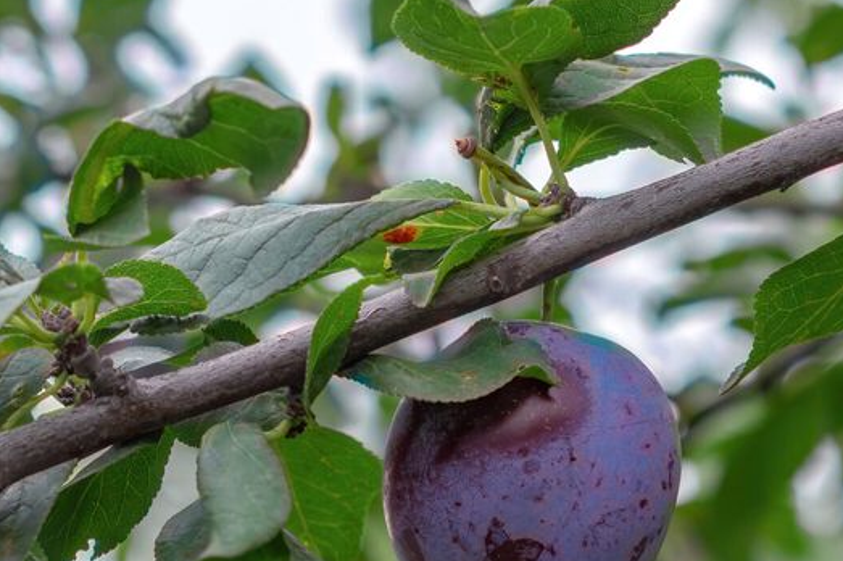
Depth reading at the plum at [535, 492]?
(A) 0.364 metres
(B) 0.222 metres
A
